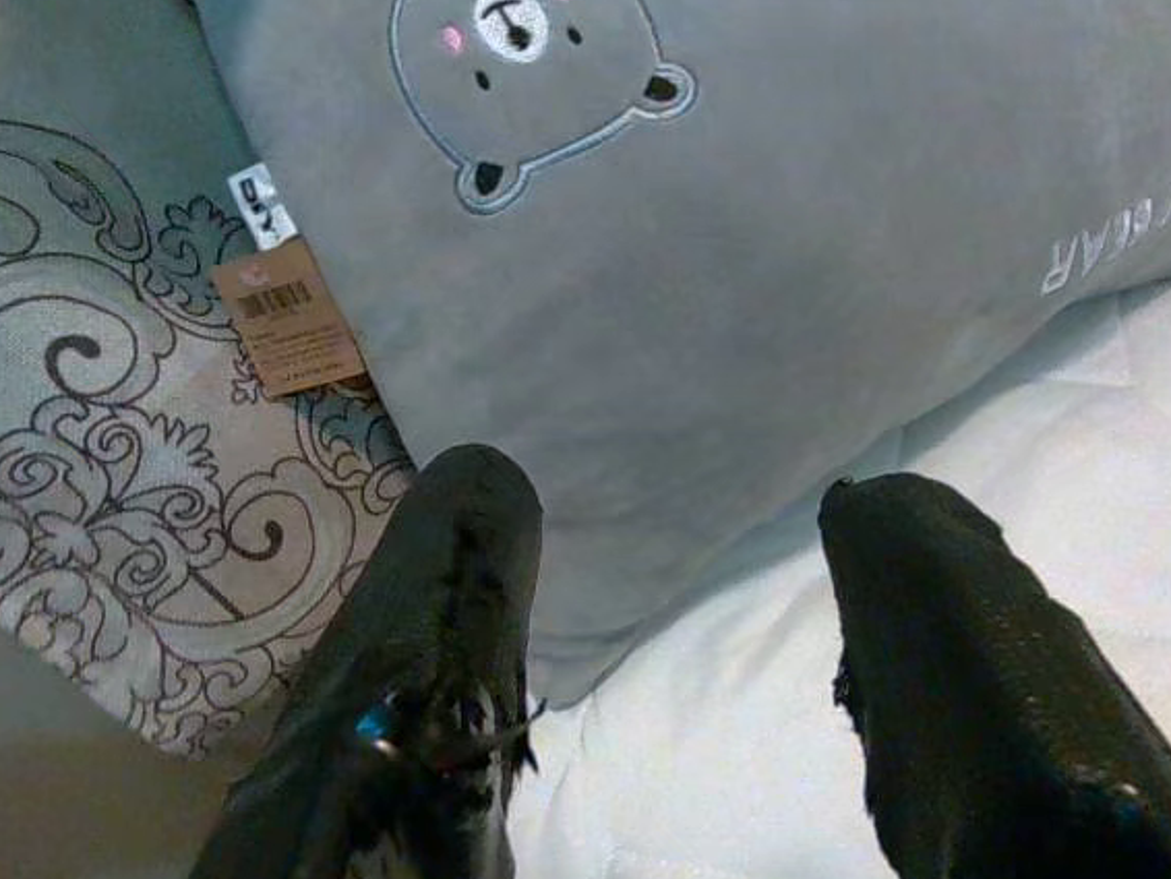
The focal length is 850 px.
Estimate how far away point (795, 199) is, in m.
0.257
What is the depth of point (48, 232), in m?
0.262
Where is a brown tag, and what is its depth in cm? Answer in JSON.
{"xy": [292, 317], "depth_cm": 29.4}
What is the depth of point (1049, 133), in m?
0.290
